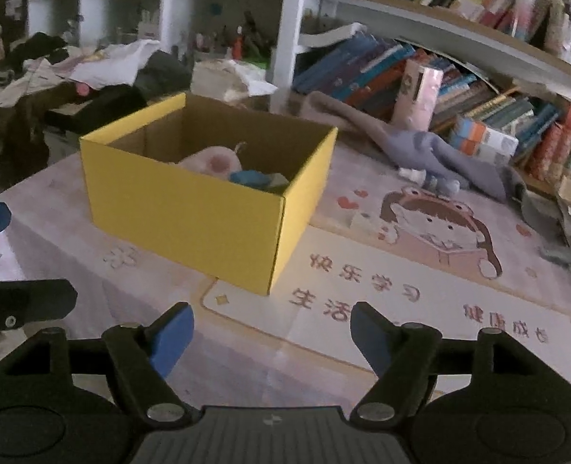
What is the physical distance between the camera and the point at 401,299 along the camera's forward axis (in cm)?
38.5

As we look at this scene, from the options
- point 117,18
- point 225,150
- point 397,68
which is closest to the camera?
point 225,150

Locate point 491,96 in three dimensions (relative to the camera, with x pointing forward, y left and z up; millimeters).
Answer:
(671, -471, 301)

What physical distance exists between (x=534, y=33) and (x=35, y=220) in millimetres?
983

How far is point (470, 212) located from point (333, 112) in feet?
1.10

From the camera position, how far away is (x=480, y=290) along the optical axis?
1.354ft

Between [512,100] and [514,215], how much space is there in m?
0.28

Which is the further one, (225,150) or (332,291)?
(225,150)

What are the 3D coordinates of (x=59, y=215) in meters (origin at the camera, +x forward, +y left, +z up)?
(0.403, 0.296, 0.020)

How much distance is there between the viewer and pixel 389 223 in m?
0.51

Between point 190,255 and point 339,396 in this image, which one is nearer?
point 339,396

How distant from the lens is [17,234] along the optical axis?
0.40m

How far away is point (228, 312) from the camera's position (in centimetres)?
33.5

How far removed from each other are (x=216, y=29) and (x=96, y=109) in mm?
543

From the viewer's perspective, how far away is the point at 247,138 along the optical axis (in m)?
0.50

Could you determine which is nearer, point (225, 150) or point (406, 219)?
point (225, 150)

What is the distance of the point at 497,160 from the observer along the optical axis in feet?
2.24

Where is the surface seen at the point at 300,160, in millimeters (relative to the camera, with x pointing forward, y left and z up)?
(487, -20, 98)

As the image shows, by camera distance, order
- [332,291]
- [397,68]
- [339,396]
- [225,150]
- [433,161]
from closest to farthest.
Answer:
[339,396] → [332,291] → [225,150] → [433,161] → [397,68]

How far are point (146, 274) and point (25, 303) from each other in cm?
25.2

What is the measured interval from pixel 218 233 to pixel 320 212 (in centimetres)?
20.6

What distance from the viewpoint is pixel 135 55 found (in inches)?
29.04

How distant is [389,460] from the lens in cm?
4.3
